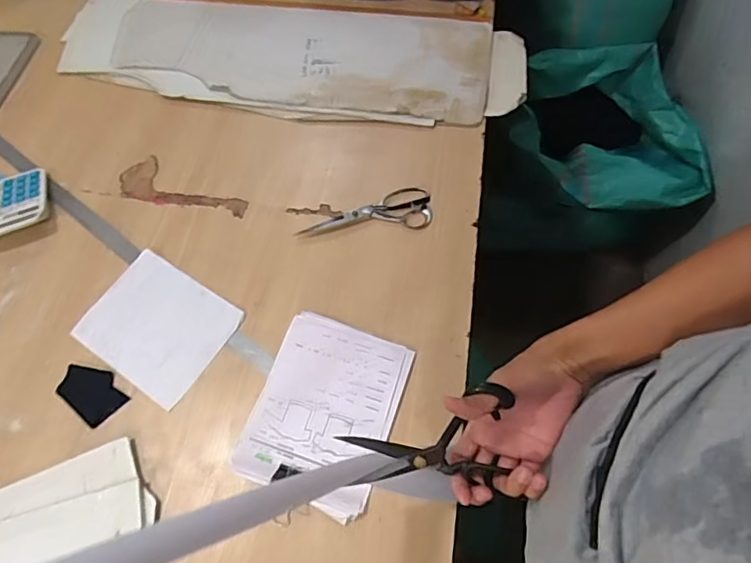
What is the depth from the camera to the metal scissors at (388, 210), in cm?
85.8
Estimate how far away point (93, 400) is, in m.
0.725
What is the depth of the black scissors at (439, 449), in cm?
50.6
